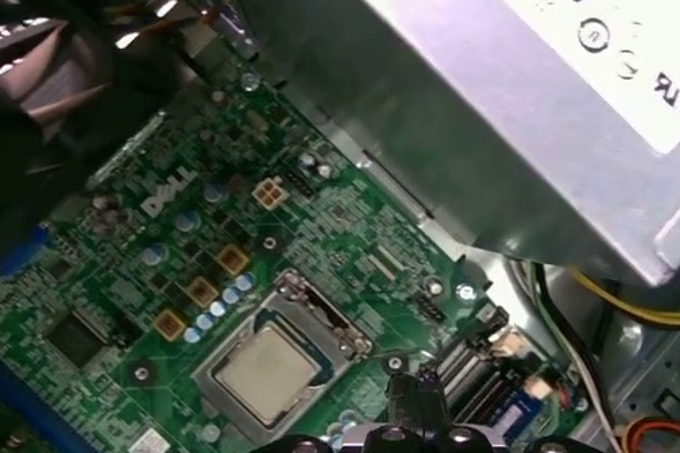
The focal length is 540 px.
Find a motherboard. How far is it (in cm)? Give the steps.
Pixel: (232, 291)
Endpoints: (92, 448), (361, 169)
Size in pixels = sqrt((361 - 92)^2 + (448 - 169)^2) = 388 px
Real size ≈ 16.1 cm
Depth = focal length * real size / size in pixels = 540 * 16.1 / 388 = 22.4 cm
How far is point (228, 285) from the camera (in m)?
0.227
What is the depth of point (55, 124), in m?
0.162
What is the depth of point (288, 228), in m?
0.232
